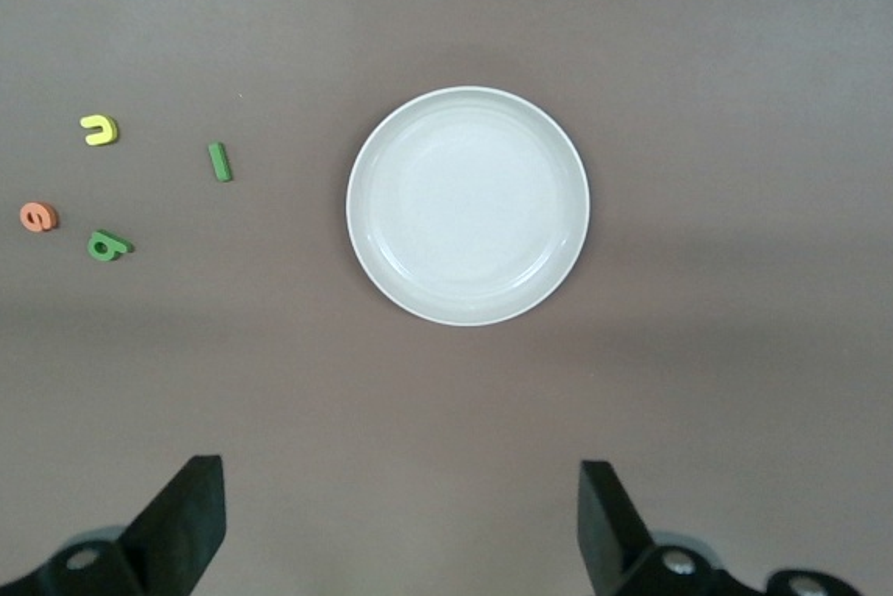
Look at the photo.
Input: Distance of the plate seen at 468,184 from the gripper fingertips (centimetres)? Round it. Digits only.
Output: 37
